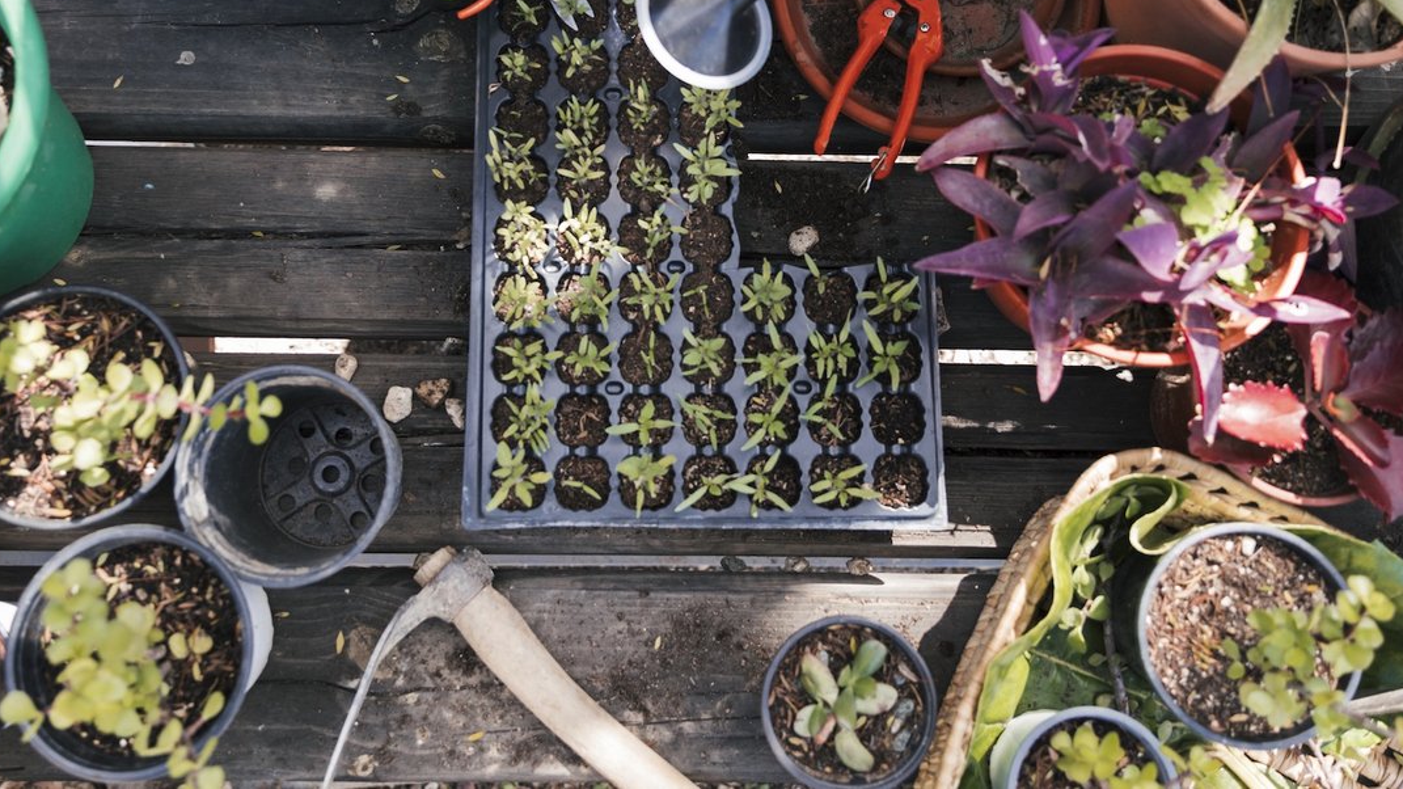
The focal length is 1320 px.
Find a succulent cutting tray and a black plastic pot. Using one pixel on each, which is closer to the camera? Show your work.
Succulent cutting tray: pixel (667, 292), depth ≈ 92.3 cm
Black plastic pot: pixel (45, 676), depth ≈ 82.0 cm
Comparison: 82.0 < 92.3
Closer to the camera: black plastic pot
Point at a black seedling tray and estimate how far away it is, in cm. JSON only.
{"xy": [672, 321], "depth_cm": 92.3}
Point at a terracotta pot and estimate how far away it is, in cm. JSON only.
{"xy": [1280, 241], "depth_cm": 87.7}
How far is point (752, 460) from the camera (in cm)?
92.2
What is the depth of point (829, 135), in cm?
97.0
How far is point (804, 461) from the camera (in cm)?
91.5
